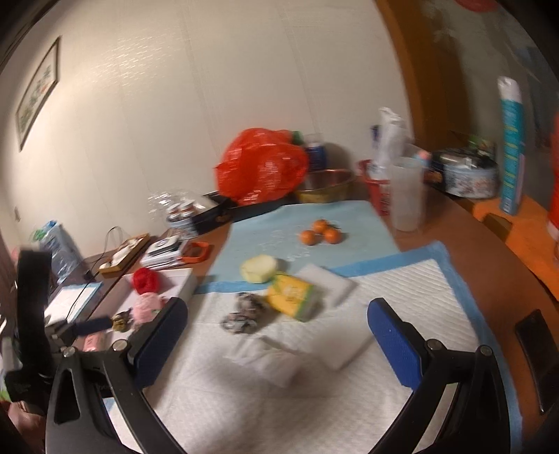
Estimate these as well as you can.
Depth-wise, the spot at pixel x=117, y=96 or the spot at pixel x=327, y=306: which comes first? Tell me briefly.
The spot at pixel x=327, y=306, it seems.
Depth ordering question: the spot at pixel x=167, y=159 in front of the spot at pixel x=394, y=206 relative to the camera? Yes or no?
No
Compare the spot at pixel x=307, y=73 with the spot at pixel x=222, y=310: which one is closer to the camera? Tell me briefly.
It's the spot at pixel x=222, y=310.
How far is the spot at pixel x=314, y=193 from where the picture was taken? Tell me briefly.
I'd estimate 55.1 centimeters.
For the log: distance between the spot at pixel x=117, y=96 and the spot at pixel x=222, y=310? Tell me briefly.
It's about 108.3 centimeters.
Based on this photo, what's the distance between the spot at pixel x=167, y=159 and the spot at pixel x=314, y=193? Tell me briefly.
Straight line: 67.2 centimeters.
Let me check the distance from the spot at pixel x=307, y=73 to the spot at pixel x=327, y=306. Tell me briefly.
The distance is about 75.5 centimeters.
